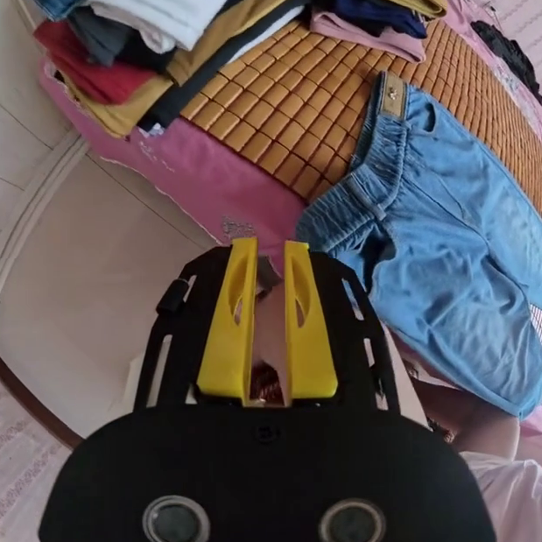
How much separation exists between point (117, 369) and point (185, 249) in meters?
0.54

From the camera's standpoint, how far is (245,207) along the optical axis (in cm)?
33.7

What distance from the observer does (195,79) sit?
0.23 m

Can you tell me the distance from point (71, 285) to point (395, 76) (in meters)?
1.16

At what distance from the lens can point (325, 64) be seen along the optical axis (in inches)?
12.66

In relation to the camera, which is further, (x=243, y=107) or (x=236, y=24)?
(x=243, y=107)

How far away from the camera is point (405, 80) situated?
14.38 inches

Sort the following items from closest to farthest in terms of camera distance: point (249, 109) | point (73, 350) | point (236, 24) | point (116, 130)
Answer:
point (236, 24) < point (116, 130) < point (249, 109) < point (73, 350)

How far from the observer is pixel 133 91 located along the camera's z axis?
0.20m

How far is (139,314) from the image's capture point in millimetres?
816

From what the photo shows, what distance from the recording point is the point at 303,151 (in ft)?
1.02

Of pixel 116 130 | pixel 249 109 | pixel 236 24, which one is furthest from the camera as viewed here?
pixel 249 109

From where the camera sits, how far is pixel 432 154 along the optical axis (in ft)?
1.09

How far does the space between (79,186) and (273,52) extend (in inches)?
34.82

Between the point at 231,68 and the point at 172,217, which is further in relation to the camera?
the point at 172,217

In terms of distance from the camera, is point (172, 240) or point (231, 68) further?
point (172, 240)

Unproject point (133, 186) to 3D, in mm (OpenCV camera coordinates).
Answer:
(-517, -300, 800)

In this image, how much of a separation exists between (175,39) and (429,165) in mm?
397

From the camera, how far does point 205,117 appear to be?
0.933ft

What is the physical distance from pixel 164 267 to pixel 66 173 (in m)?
0.58

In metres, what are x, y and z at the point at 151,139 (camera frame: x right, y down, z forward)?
(-0.180, -0.189, 0.305)

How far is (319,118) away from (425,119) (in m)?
0.21

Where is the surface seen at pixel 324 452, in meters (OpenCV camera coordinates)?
(0.012, 0.041, 0.047)
